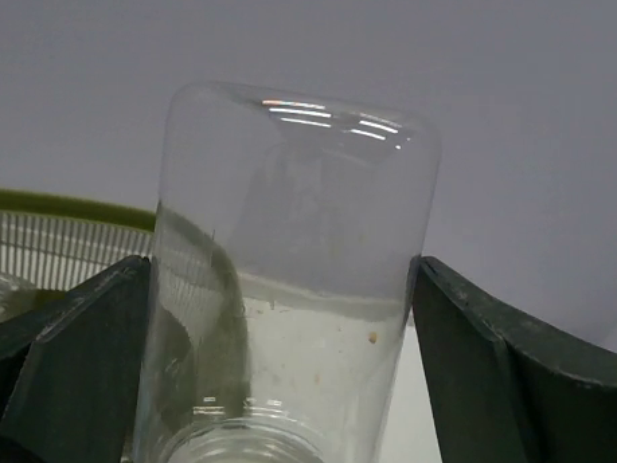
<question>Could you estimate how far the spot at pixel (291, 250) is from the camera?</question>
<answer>16.3 cm</answer>
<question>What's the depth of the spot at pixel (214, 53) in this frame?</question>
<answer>56.4 cm</answer>
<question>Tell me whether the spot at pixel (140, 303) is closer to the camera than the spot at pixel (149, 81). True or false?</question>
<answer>true</answer>
